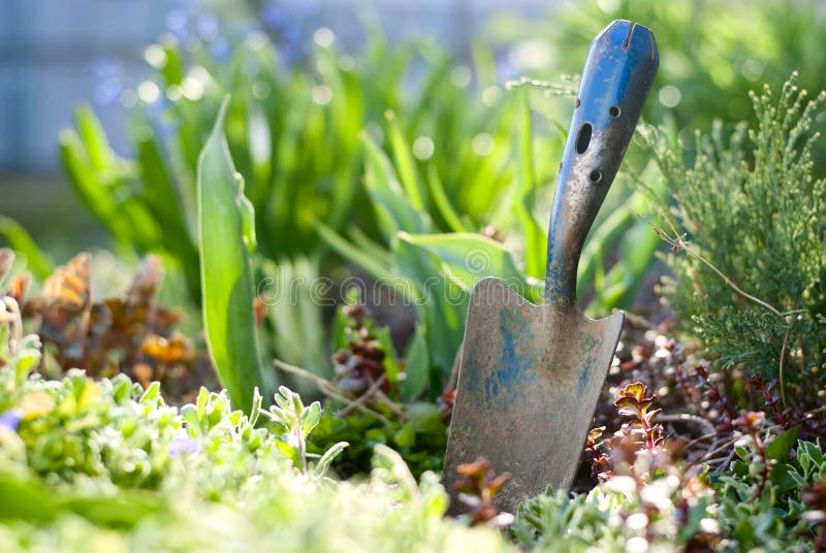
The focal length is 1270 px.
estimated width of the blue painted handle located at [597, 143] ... 29 mm.
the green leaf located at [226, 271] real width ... 28 mm.
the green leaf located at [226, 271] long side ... 172 mm.
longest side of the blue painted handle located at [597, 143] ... 145 mm.
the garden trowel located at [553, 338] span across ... 75 mm.
